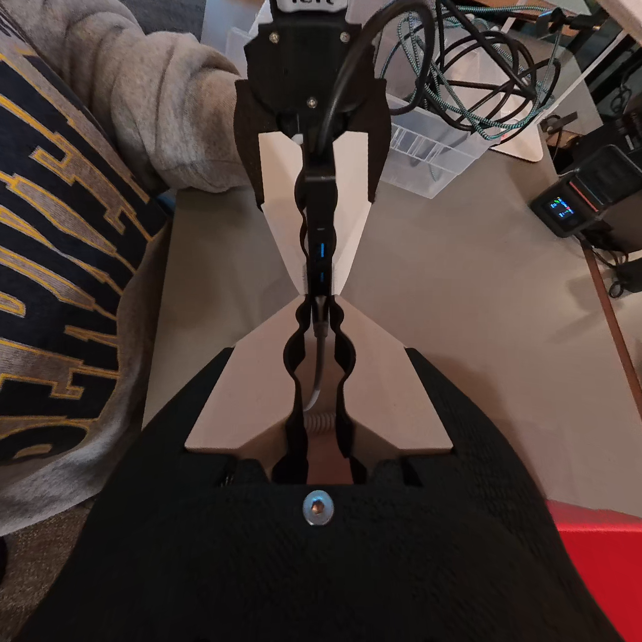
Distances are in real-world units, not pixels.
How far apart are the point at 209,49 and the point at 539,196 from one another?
1.505 ft

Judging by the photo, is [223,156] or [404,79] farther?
[404,79]

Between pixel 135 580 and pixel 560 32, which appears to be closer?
pixel 135 580

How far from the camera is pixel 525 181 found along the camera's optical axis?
43.7 centimetres

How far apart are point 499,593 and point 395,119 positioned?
1.152 feet

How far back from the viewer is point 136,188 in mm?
247

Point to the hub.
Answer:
(321, 215)

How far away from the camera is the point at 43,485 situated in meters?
0.272

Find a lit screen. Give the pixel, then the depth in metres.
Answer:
(566, 211), 0.387 metres

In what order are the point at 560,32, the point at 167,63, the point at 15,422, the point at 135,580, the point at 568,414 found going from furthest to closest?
the point at 560,32, the point at 568,414, the point at 167,63, the point at 15,422, the point at 135,580

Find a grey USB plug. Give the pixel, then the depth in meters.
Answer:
(319,312), 0.141 meters

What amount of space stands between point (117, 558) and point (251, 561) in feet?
0.073

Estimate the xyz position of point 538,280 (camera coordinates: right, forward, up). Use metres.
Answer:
(0.306, 0.380, 0.057)

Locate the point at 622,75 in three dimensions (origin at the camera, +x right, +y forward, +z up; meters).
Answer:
(1.812, 1.619, 1.474)

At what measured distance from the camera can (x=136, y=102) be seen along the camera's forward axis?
0.229 meters

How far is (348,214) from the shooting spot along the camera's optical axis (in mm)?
159

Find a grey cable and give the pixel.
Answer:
(318, 368)

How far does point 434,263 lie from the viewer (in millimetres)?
346

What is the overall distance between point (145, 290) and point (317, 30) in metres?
0.242

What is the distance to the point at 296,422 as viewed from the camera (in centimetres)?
7.3

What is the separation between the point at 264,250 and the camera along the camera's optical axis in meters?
0.296
